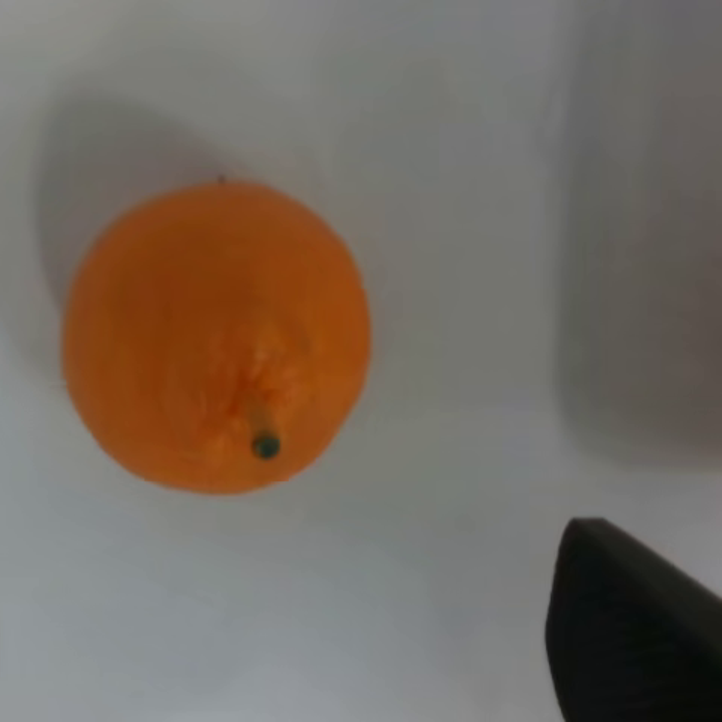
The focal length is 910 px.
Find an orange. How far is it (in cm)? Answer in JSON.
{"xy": [218, 324], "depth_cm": 20.0}
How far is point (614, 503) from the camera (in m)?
0.29
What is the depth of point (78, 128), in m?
0.26
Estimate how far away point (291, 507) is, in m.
0.28
